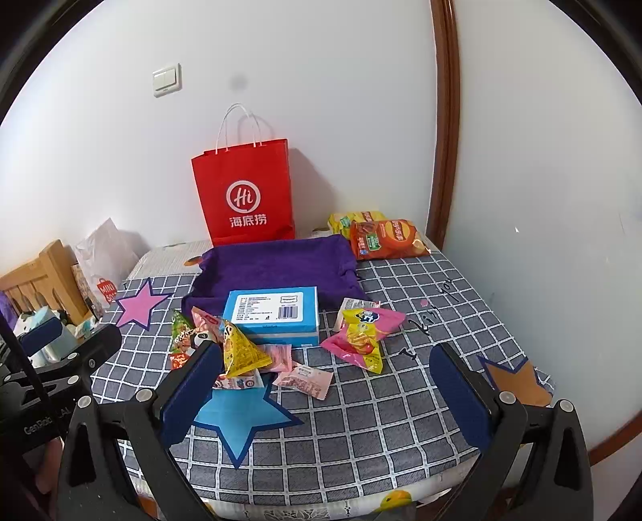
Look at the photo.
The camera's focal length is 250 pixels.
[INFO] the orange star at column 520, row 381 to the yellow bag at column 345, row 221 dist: 554 millimeters.
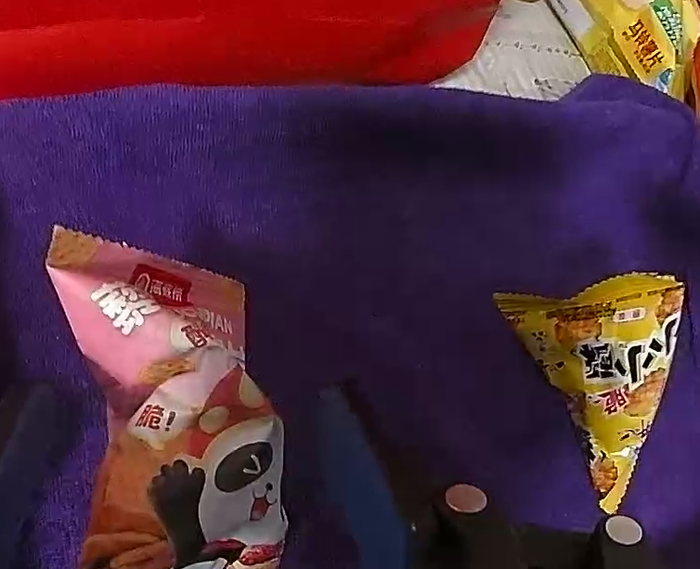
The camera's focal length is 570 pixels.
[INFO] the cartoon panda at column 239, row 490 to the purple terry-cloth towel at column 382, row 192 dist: 128 millimeters.
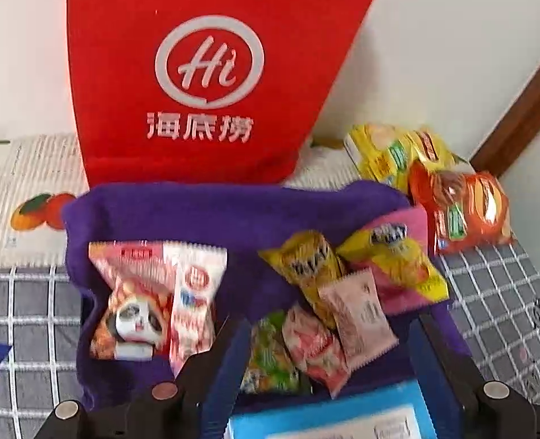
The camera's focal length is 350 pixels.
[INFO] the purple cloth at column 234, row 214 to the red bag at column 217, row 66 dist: 145 millimeters.
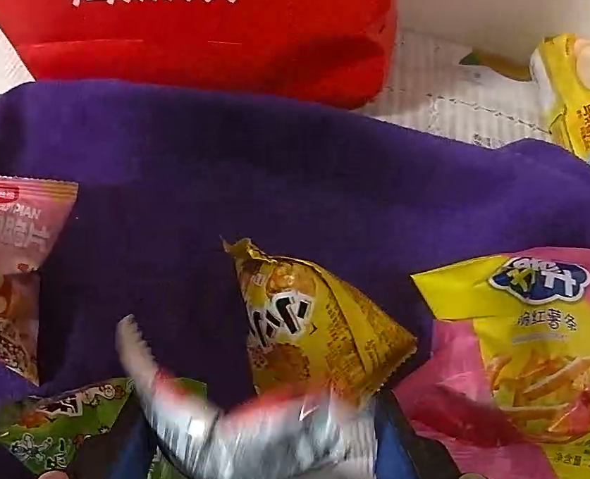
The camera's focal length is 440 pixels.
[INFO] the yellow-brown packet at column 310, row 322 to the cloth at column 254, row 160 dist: 103 millimeters.
